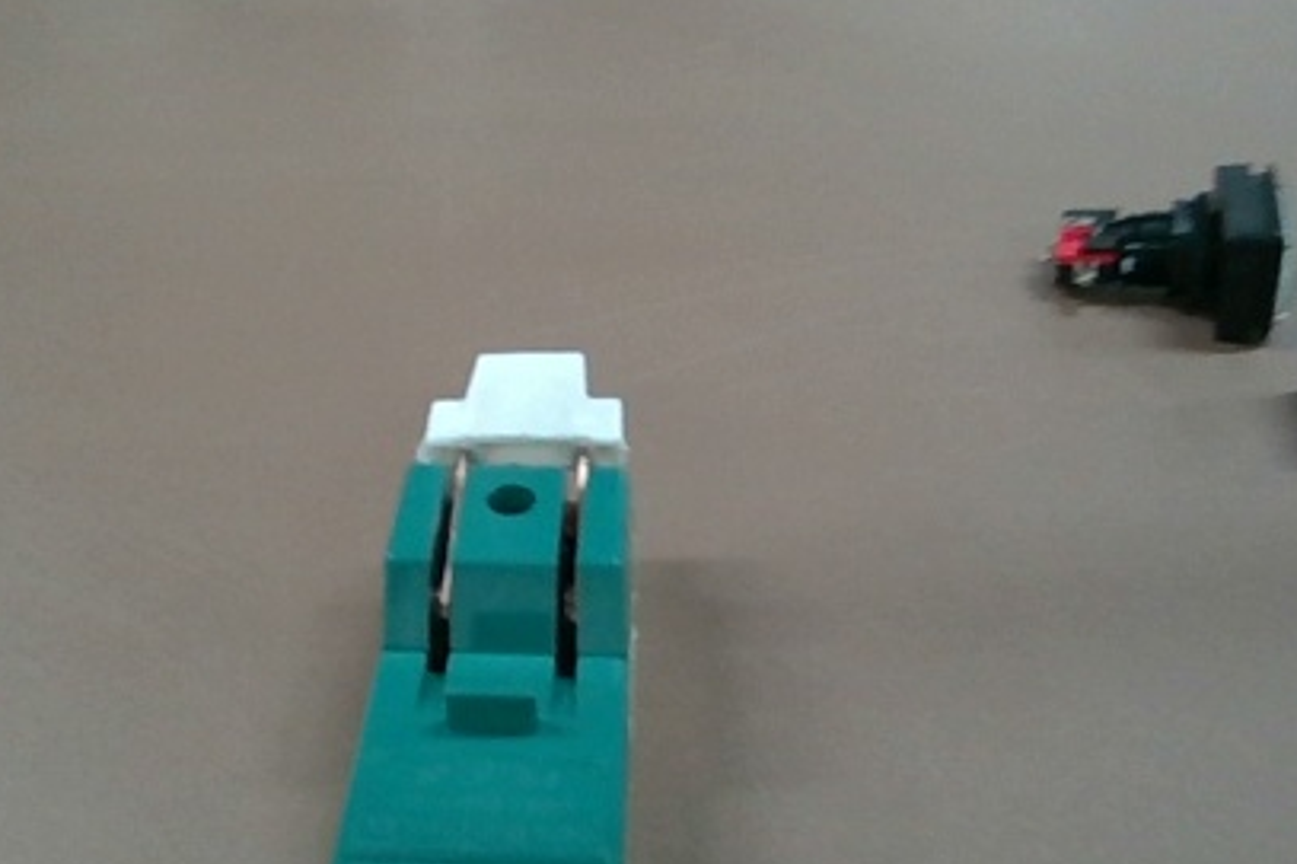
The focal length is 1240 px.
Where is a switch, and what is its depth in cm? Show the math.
Position in the image: (485, 795)
Endpoints: (358, 747), (629, 747)
Span in pixels = 629 - 358 = 271 px
True span: about 4.3 cm
Depth = focal length * true span / span in pixels = 1240 * 4.3 / 271 = 19.7 cm
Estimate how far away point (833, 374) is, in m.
0.337
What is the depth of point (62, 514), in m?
0.293
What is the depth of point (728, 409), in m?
0.325
